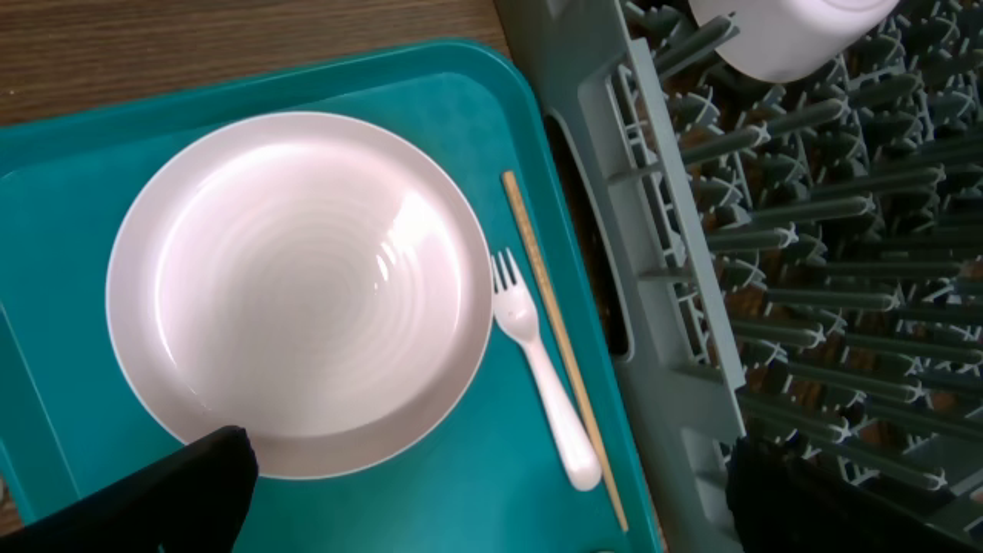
A card covers exactly one half of the image, left or right. Which half must it be if the white bowl near <298, 281> is hidden? left
Which half of a non-mirrored copy of this photo contains the white bowl near <298, 281>, left or right? left
